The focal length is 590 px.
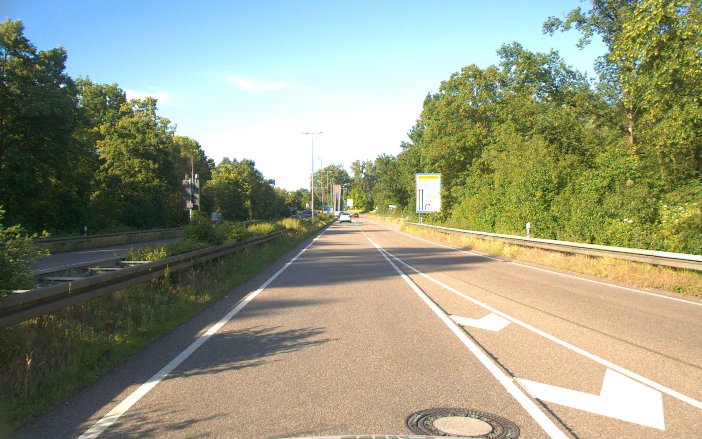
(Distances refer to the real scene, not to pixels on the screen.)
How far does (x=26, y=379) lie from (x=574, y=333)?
659 cm

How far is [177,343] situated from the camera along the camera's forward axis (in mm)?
7265

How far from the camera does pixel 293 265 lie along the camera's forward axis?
18410 millimetres

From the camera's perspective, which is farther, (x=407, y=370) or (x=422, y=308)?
(x=422, y=308)

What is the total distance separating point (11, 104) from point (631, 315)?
3784 cm

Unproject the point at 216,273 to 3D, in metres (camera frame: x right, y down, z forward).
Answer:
(-3.41, 1.32, 14.38)

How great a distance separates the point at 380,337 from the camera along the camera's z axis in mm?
7709

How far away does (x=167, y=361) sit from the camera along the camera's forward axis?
6.27m

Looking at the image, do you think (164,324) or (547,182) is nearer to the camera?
(164,324)

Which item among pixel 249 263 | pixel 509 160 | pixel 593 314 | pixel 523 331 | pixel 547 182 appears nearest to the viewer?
pixel 523 331

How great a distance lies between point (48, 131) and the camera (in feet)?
115

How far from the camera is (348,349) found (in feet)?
23.0

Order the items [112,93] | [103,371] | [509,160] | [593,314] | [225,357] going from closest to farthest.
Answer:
[103,371] < [225,357] < [593,314] < [509,160] < [112,93]

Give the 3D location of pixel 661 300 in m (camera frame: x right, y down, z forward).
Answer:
(5.99, 1.59, 11.61)

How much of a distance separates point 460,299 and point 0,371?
797 cm

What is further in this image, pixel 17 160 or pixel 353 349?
pixel 17 160

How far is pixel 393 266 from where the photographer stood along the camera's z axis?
18.5 meters

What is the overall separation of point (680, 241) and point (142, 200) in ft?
132

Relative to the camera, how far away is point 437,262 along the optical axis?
19.9 meters

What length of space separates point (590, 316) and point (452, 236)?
78.0 ft

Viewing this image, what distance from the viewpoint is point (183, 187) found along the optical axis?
60805 millimetres

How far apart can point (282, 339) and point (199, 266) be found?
6297 mm

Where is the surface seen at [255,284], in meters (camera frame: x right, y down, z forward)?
(-2.30, 1.49, 13.39)
